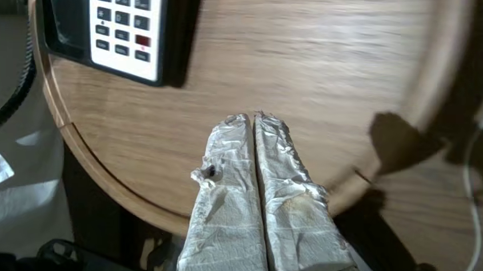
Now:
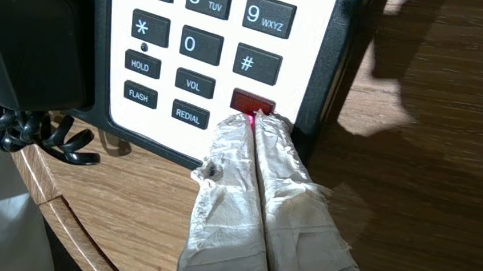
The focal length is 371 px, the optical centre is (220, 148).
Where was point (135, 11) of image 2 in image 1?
[98, 6]
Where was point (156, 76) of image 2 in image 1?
[107, 34]
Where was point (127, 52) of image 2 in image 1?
[96, 24]
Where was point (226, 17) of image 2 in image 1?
[129, 4]
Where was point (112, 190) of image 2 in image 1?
[98, 112]
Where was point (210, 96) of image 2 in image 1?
[127, 40]
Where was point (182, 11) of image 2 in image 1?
[115, 4]
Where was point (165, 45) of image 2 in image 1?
[110, 19]
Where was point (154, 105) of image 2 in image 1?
[108, 49]
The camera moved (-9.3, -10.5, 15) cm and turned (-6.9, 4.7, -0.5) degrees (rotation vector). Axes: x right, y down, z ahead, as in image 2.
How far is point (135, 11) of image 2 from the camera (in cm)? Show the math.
Match in image 1: (98, 6)
Lens distortion: small
Without the rotation = (98, 6) rotated by (6.9, -4.7, 0.5) degrees = (57, -55)
Shift in x = 57 - 135 = -78 px
Pixels from centre = 57 - 220 = -163 px
Depth = (focal length * move right - pixels from centre * move ahead) / shift = (371 * (-9.3) - (-163) * 15) / (-78) = (-3450.3 - (-2445)) / (-78) = -1005.3 / (-78) = 12.9 cm
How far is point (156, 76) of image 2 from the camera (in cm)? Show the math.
Match in image 1: (107, 34)
Lens distortion: small
Without the rotation = (107, 34) rotated by (6.9, -4.7, 0.5) degrees = (68, -23)
Shift in y = -23 - 76 = -99 px
Pixels from centre = -23 - 148 = -171 px
Depth = (focal length * move down - pixels from centre * move ahead) / shift = (371 * (-10.5) - (-171) * 15) / (-99) = (-3895.5 - (-2565)) / (-99) = -1330.5 / (-99) = 13.4 cm
